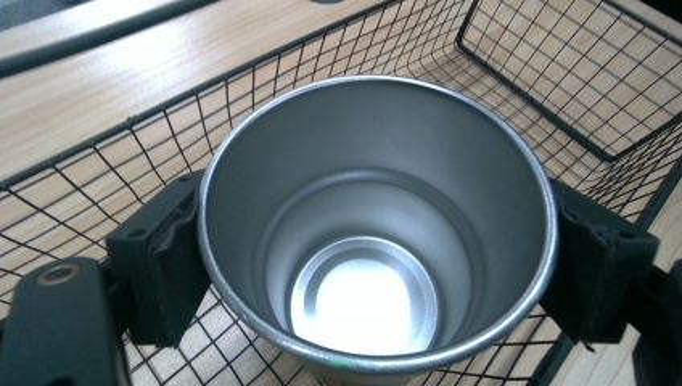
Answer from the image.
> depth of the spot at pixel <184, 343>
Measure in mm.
161
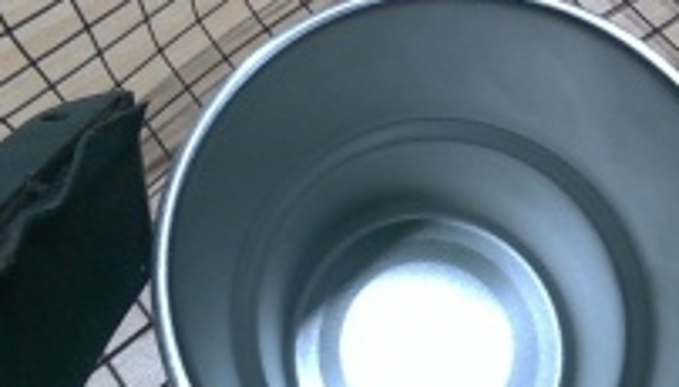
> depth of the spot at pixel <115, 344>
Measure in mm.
172
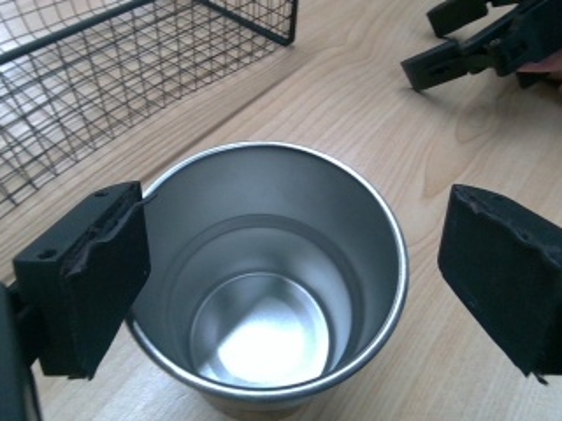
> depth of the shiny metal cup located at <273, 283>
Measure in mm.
172
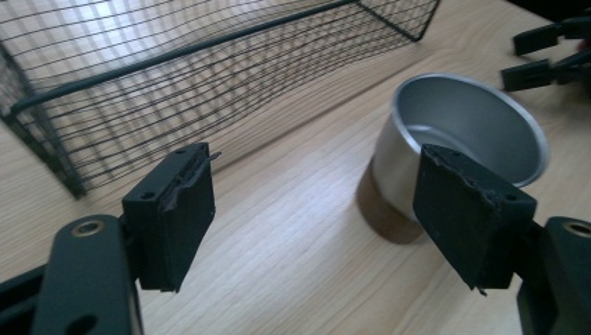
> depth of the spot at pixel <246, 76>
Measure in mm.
283
